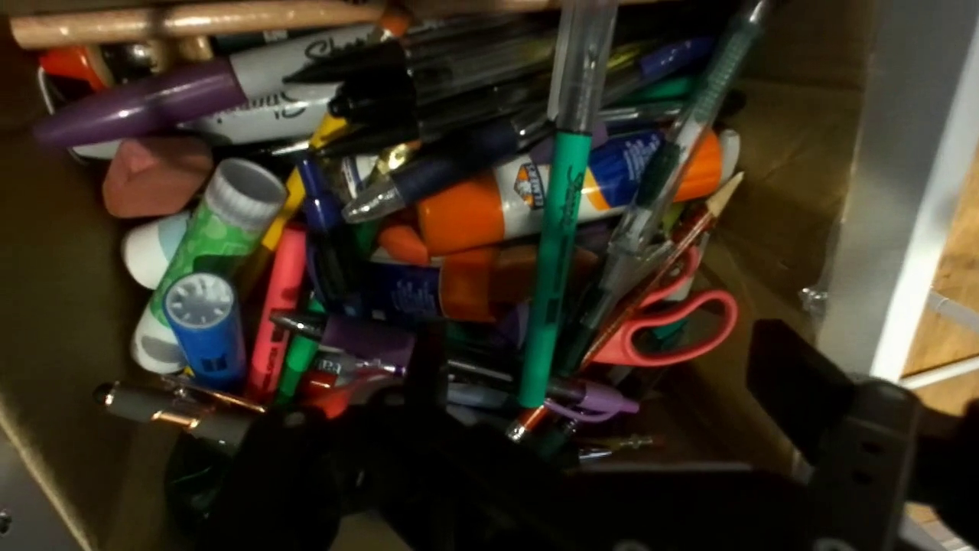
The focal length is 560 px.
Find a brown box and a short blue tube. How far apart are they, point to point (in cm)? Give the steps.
Brown box: pixel (811, 145), depth ~ 17.4 cm
Short blue tube: pixel (211, 343), depth ~ 15.6 cm
Difference across the image ~ 18.7 cm
Depth difference = 17.4 - 15.6 = 1.8 cm
Distance = sqrt(difference across the image**2 + depth difference**2) = sqrt(18.7**2 + 1.8**2) = 18.8 cm
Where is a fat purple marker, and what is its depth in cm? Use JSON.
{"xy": [177, 96], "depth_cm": 14.6}
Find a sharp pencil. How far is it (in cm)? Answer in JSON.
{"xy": [692, 230], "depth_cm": 20.6}
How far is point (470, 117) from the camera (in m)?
0.165
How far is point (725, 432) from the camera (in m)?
0.239
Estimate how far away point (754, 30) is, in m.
0.164
